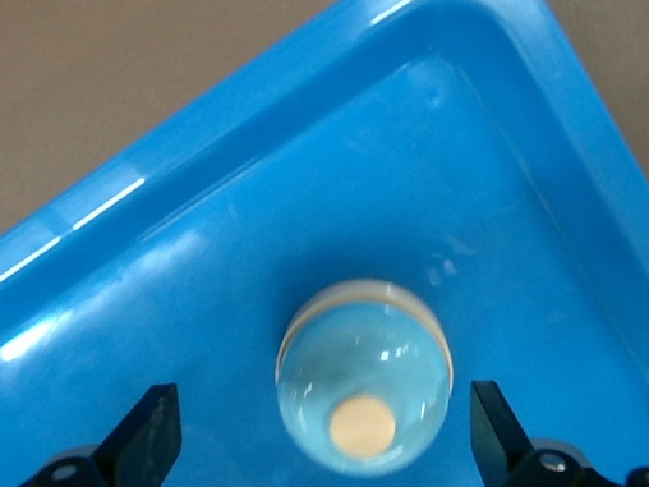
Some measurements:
* **TCP aim correction toward the tray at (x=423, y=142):** 35 mm right; 82 mm up.
* **jaw tips to the tray forward along the tool axis:** 22 mm.
